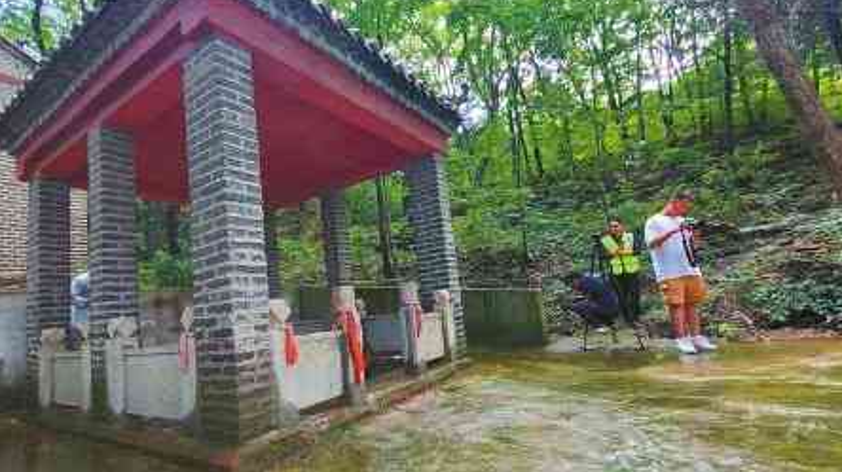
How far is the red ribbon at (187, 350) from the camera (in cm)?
342.8
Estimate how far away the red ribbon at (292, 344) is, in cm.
345.3
